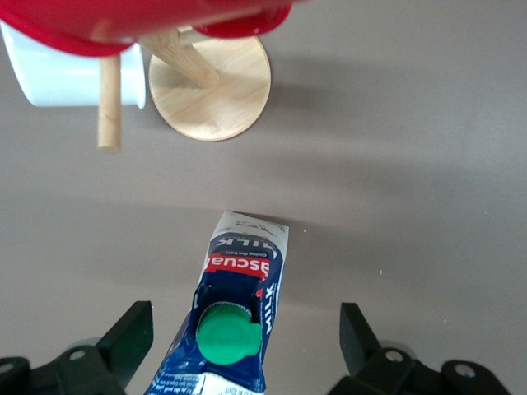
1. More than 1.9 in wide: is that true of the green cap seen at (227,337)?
Nope
